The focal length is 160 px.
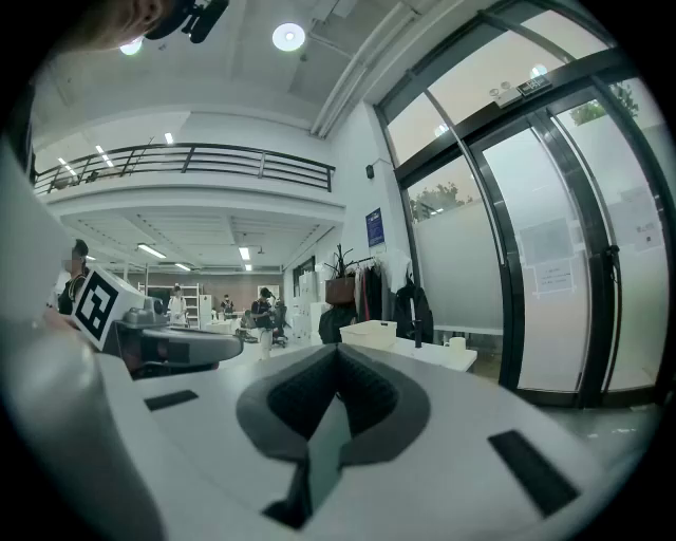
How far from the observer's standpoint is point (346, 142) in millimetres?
2579

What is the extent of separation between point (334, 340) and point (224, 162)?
3125mm

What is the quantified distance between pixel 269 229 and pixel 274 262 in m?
2.08

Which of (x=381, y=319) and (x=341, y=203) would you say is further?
(x=341, y=203)

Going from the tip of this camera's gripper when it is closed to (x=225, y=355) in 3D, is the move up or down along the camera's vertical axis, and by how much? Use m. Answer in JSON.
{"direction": "down", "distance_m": 0.034}

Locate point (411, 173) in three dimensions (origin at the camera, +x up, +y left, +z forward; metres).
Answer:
(1.194, -0.933, 1.738)

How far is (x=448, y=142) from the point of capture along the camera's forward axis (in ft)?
4.02

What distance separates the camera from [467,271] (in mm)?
1292

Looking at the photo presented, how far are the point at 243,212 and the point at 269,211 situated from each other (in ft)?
1.25

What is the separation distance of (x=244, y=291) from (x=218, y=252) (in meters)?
1.84

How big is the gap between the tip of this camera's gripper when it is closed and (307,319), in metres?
3.17

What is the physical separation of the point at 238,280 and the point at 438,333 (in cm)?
605.4

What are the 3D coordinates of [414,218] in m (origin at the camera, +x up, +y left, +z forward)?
(0.633, -0.973, 1.851)

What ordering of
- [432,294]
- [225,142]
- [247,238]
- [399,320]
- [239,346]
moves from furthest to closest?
1. [247,238]
2. [225,142]
3. [432,294]
4. [399,320]
5. [239,346]

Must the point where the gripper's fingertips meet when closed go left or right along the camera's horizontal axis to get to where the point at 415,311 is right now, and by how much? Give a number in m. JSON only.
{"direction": "right", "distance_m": 0.651}

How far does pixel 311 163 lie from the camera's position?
9.057 ft

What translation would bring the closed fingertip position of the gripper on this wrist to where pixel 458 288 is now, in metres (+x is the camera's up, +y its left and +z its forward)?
(-0.153, -1.223, 1.260)

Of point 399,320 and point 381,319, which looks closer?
point 399,320

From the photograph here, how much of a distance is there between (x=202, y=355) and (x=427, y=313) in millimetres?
1373

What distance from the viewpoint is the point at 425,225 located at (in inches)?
67.81

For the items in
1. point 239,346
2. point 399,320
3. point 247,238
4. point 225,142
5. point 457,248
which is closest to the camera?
point 239,346

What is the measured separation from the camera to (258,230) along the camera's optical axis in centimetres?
330.3

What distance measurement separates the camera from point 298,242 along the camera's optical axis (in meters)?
4.20

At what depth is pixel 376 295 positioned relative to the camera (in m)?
1.54

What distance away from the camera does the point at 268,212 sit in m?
2.12

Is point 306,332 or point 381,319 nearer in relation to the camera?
point 381,319

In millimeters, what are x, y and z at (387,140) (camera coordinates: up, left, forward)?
(2032, -786, 2065)
